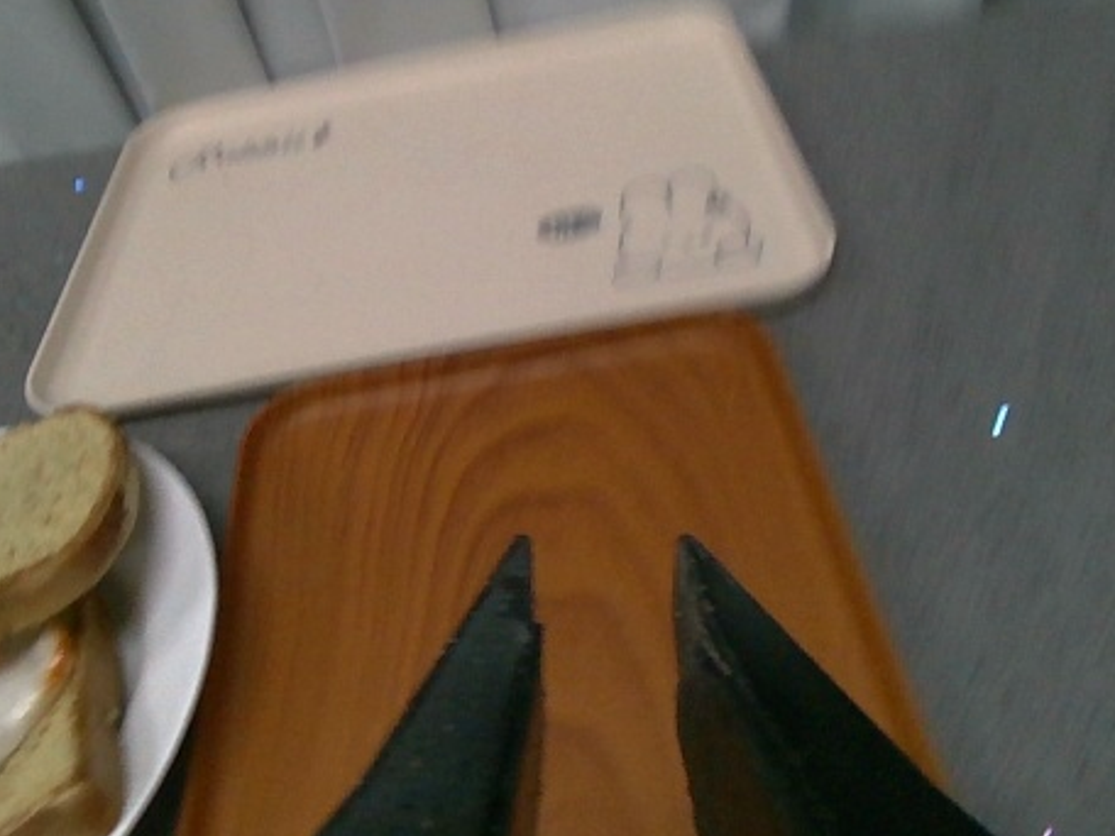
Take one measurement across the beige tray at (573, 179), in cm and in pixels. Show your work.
Actual size ≈ 38.3 cm
Opposite edges: (77, 264), (790, 142)
Apparent size = sqrt((790 - 77)^2 + (264 - 142)^2) = 723 px
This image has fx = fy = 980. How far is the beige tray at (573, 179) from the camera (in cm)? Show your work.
Depth = focal length * actual size / apparent size = 980 * 38.3 / 723 = 51.9 cm
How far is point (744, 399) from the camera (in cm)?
38.2
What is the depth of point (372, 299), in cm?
47.1
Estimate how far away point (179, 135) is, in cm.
61.8
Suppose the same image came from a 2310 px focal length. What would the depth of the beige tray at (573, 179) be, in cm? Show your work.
Depth = focal length * actual size / apparent size = 2310 * 38.3 / 723 = 122.4 cm
